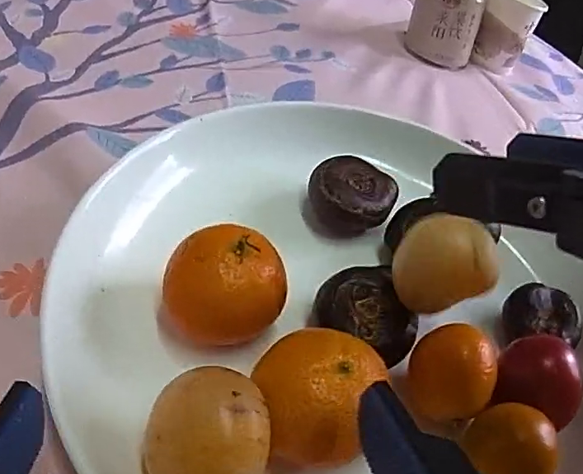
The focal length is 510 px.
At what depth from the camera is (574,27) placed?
4.286ft

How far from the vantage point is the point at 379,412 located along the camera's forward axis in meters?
0.109

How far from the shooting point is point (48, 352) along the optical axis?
142 mm

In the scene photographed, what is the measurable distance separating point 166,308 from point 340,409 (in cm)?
7.4

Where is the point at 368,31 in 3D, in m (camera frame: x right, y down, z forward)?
(0.080, -0.198, 0.463)

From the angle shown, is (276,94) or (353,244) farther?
(276,94)

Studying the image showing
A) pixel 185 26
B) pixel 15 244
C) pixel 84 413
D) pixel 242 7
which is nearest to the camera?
pixel 84 413

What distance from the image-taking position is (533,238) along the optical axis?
253 millimetres

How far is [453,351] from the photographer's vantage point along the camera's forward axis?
0.555ft

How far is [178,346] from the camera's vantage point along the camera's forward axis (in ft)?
0.609

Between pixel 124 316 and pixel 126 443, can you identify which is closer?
pixel 126 443

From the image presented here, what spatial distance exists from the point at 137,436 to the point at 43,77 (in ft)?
0.929

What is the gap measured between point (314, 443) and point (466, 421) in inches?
2.54

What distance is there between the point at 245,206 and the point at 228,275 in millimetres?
78

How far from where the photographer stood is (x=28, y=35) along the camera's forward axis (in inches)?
14.56

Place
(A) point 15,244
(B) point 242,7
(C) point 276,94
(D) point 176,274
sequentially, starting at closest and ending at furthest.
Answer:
(D) point 176,274 → (A) point 15,244 → (C) point 276,94 → (B) point 242,7

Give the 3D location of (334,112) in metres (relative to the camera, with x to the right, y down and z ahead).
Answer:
(0.025, -0.069, 0.276)

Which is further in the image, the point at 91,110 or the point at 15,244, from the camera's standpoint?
the point at 91,110

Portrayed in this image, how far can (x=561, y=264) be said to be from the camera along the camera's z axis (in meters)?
0.240

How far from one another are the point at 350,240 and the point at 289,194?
0.128 ft

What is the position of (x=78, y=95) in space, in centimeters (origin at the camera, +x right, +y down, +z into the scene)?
(-14.0, -9.8, 31.1)

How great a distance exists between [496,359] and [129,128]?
238 millimetres

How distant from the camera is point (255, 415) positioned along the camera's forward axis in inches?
5.36
